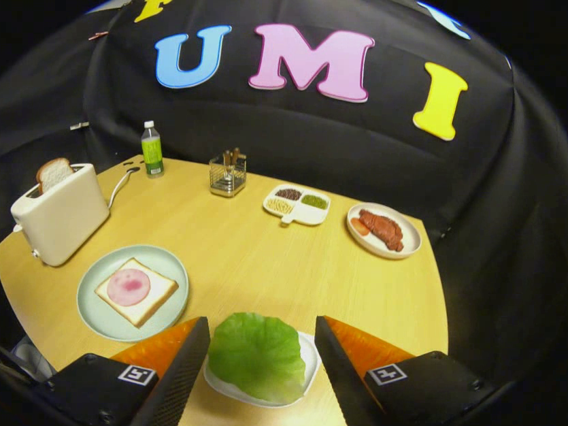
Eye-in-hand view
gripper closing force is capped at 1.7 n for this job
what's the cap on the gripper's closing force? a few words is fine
1.7 n
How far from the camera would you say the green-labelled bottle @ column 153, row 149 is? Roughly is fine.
around 585 millimeters
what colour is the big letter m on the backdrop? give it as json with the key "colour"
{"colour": "pink"}
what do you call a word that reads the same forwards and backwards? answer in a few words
a palindrome
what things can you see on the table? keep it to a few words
toaster, bottle, utensil holder, divided tray, plates, bread, lettuce, meat
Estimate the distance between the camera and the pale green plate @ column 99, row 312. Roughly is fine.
around 220 millimeters
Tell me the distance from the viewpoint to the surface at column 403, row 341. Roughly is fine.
around 266 millimeters
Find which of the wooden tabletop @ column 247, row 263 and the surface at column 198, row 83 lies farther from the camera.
the surface at column 198, row 83
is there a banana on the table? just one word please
no
